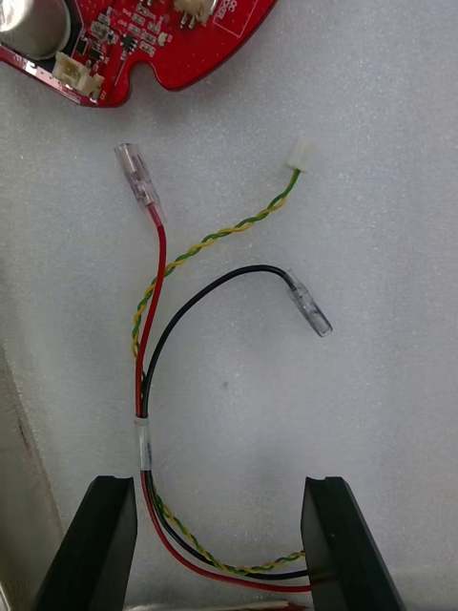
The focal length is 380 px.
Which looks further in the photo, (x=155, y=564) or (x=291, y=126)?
(x=155, y=564)

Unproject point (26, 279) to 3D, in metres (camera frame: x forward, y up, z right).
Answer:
(0.118, 0.008, -0.061)

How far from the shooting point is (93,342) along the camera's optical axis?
0.408 feet

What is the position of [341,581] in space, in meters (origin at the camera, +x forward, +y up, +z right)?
(0.071, -0.053, 0.023)

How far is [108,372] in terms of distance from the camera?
0.128 meters

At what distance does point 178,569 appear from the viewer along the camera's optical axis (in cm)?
15.5

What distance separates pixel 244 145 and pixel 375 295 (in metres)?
0.061

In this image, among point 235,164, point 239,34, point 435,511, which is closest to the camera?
point 239,34

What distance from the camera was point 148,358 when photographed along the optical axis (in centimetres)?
12.6

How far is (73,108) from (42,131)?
1.1cm

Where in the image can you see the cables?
(150, 316)

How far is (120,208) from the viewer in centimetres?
11.1

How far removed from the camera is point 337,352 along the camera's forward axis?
0.412 feet

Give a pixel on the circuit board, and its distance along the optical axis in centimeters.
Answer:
(142, 38), 8.7 centimeters

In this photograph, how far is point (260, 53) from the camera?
0.321 ft

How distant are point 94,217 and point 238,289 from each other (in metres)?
0.048

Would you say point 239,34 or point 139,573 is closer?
point 239,34

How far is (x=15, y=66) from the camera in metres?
0.092

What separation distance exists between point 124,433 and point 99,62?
114mm
